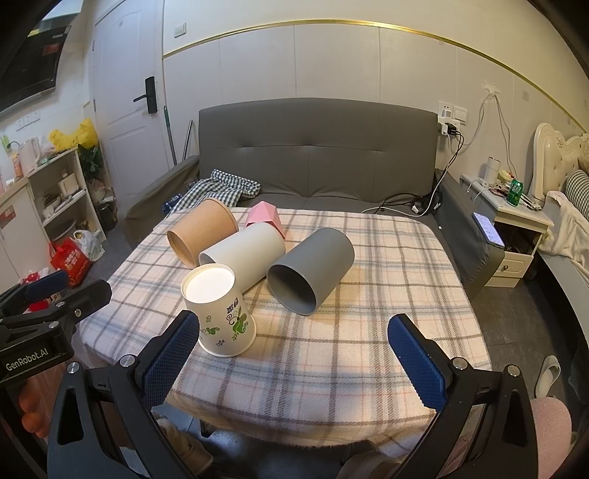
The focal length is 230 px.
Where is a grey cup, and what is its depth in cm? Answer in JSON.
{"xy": [307, 273], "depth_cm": 22.7}
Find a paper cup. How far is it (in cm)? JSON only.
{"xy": [211, 293], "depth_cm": 18.5}
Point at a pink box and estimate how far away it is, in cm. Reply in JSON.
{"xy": [264, 212], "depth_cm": 35.0}
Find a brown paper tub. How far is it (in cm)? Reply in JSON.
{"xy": [209, 223], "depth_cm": 31.2}
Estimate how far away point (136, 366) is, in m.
0.058
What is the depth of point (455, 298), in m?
0.262
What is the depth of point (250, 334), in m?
0.226
